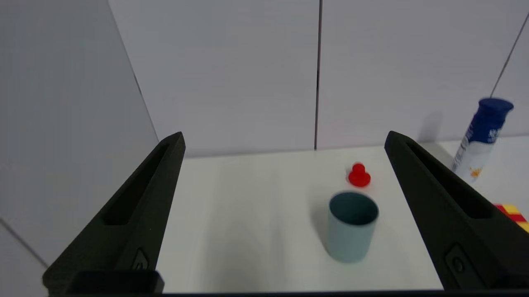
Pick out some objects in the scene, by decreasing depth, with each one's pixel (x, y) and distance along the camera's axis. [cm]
- red plastic knob: [358, 177]; 55.5 cm
- blue and white bottle: [475, 148]; 50.5 cm
- light blue cup: [352, 217]; 43.8 cm

